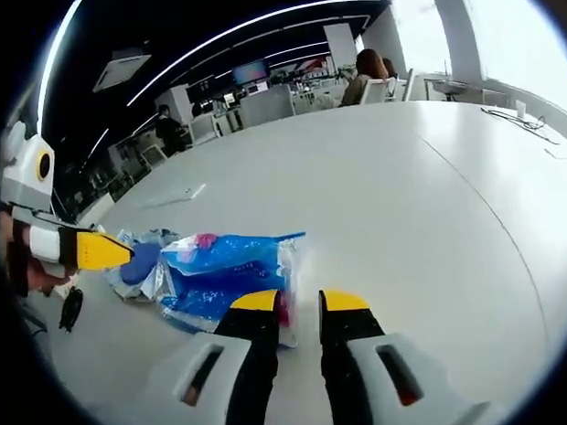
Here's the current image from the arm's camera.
Input: Say which is nearer to the lens: the white packet located at (159,281) or the spot at (436,291).
Output: The spot at (436,291).
Input: Estimate the camera's range to the blue bag located at (225,274).
Output: Around 0.136 m.
Input: What's the depth to the spot at (431,238)?
Output: Around 0.139 m.
Input: I need the actual distance from the spot at (187,279) to the blue bag located at (225,274), not the on-screen one.
Output: Around 0.041 m.
Input: distance camera the spot at (187,279)
Output: Around 0.145 m.
Input: In this picture, how far from the camera is the spot at (435,274)?
Output: Around 0.112 m.
